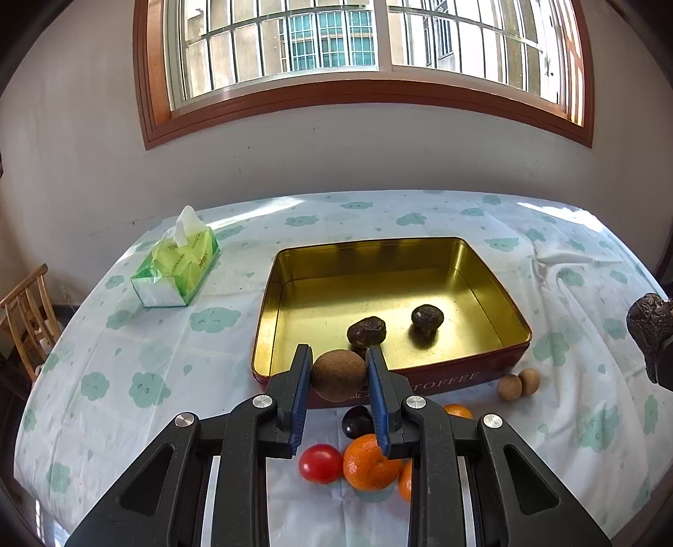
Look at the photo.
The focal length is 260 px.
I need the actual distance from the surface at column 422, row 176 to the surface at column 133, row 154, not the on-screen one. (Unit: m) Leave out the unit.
0.947
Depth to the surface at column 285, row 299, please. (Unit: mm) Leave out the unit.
306
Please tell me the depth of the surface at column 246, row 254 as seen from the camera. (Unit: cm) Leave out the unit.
40.0
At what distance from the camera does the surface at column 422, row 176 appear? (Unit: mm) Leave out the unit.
659
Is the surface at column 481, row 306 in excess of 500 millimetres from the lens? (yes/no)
no
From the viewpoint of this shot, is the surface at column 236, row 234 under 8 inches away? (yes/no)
no
